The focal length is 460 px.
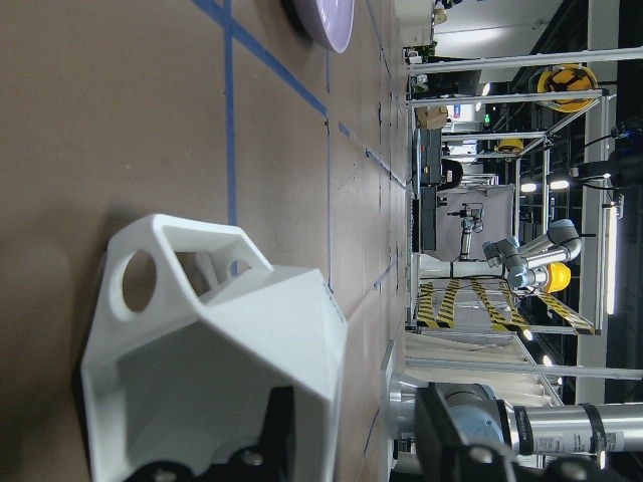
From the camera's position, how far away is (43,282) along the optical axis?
128 millimetres

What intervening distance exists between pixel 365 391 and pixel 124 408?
2.151 feet

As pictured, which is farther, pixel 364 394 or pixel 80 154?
pixel 364 394

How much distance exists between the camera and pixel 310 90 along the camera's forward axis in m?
0.410

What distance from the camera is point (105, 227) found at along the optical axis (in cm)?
15.3

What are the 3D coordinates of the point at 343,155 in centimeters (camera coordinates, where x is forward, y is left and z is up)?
(55.7, -2.1, 10.2)

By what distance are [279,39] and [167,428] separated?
265mm

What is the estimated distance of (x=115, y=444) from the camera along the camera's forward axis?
150 mm

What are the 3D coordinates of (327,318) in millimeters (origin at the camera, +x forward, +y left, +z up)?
(187, 0, -32)

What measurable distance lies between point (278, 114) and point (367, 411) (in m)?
0.612

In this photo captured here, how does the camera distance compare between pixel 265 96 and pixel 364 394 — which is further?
pixel 364 394

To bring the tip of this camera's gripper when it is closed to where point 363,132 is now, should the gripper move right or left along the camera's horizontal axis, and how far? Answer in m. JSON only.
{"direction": "right", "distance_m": 0.045}

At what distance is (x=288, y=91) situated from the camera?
347 millimetres

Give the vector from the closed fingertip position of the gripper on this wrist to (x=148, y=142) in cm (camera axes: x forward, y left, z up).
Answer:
(1.5, 7.9, 9.6)

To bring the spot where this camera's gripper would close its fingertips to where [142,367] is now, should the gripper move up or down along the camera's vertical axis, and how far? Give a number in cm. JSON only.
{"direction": "up", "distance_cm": 1.9}

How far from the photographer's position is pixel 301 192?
384mm

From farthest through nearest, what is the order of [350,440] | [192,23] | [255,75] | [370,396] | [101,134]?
[370,396]
[350,440]
[255,75]
[192,23]
[101,134]

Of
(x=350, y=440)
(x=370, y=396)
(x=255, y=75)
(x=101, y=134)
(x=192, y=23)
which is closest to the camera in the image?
(x=101, y=134)

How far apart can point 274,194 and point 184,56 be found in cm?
13.0

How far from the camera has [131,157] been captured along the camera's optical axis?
0.166m

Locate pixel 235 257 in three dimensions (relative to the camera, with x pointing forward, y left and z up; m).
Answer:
(0.212, 0.041, -0.008)

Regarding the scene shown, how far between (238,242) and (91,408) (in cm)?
9.1

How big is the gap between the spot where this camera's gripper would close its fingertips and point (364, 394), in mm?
621

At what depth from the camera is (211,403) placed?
150 millimetres

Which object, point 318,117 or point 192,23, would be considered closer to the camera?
point 192,23

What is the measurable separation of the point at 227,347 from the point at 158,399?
37 mm

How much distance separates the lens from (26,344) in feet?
0.404
